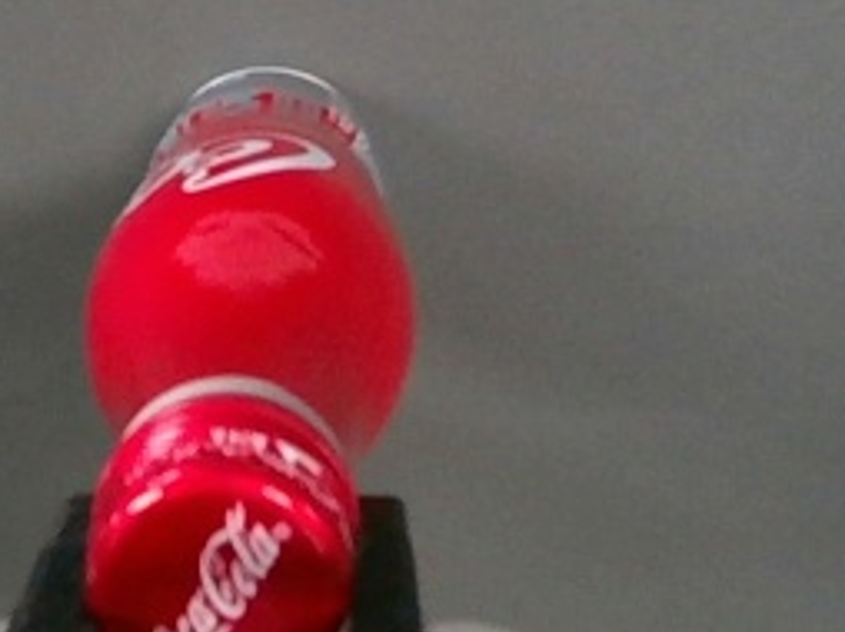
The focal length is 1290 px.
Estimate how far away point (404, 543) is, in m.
0.136
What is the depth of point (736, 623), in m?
0.323
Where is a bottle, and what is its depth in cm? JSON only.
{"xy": [251, 327], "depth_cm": 16.1}
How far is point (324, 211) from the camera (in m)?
0.178
